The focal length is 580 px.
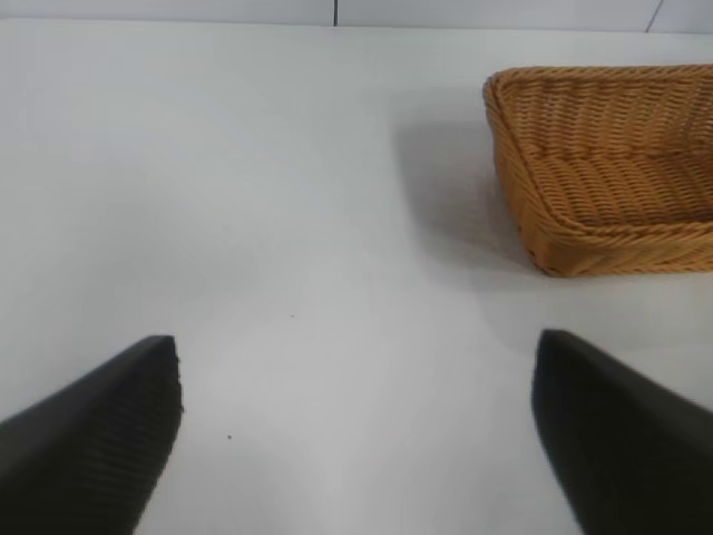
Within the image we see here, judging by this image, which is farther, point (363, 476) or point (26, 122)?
point (26, 122)

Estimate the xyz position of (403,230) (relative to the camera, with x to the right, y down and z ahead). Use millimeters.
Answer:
(34, -19, 490)

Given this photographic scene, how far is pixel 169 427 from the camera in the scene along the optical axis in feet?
0.386

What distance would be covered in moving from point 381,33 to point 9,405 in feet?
1.750

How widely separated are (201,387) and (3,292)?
169 millimetres

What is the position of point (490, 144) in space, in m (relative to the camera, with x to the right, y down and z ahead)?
(0.126, -0.107, 0.570)

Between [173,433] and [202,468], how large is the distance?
25.8cm

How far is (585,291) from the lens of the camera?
461 millimetres

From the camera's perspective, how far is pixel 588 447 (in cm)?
10.0

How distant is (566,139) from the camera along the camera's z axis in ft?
1.771

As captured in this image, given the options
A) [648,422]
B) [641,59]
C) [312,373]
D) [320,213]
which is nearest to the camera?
[648,422]

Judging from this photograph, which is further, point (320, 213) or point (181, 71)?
point (181, 71)

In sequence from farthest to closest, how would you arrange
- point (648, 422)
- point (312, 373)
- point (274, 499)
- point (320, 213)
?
point (320, 213) > point (312, 373) > point (274, 499) > point (648, 422)

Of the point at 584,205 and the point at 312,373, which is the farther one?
the point at 584,205

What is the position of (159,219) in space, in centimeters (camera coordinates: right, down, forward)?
(-16.9, -2.8, 47.8)

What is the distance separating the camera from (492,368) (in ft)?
1.353

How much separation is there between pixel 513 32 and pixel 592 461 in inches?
27.20

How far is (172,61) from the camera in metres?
0.616

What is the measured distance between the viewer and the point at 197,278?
0.443 m

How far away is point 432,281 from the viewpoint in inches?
18.01

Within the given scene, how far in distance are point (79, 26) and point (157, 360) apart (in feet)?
2.162

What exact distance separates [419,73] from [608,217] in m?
0.267

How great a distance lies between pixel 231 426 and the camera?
0.371 m
